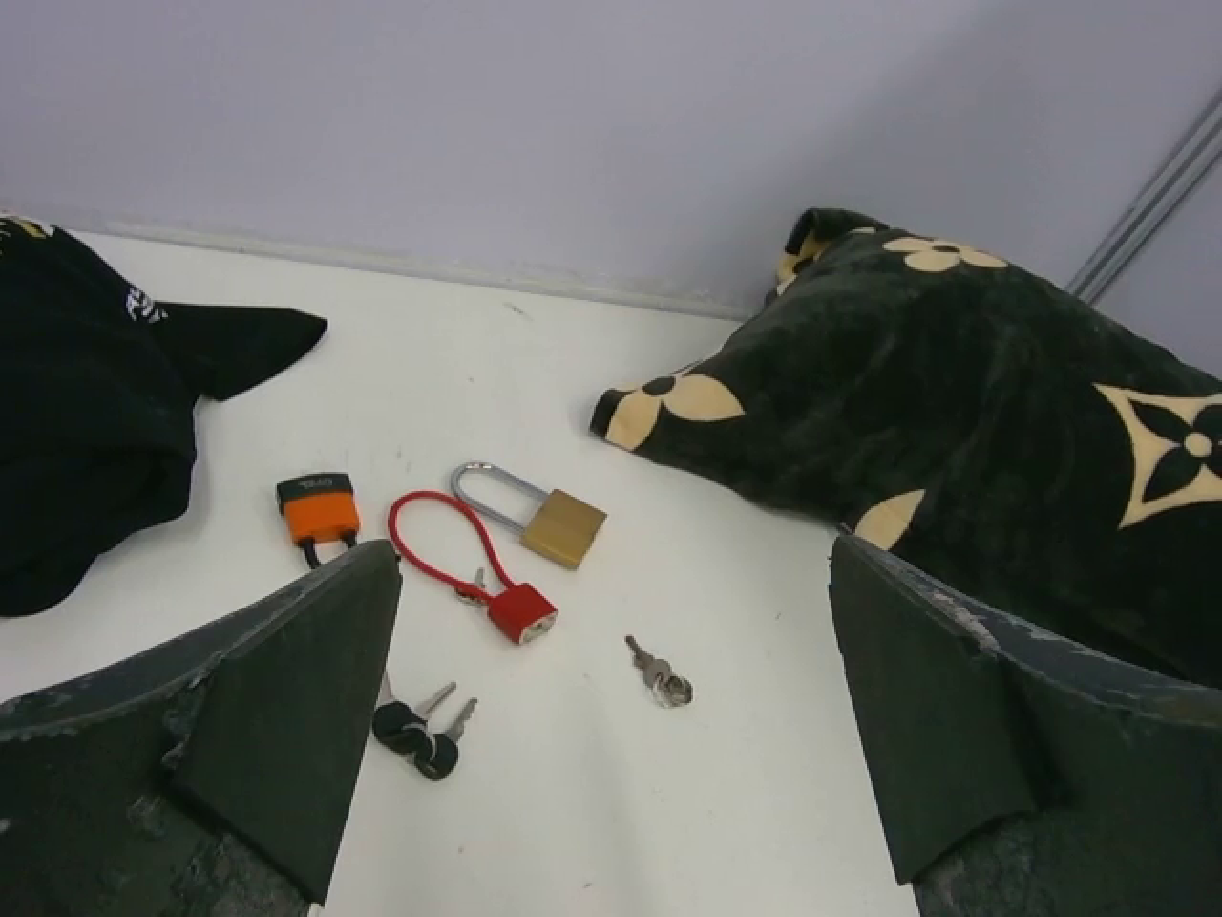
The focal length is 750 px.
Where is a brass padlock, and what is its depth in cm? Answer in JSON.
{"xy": [566, 524], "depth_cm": 53.5}
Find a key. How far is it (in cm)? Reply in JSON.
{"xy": [434, 765], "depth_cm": 39.4}
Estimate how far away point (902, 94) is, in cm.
71.2
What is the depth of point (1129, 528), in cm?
52.7
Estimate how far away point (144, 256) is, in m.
0.615
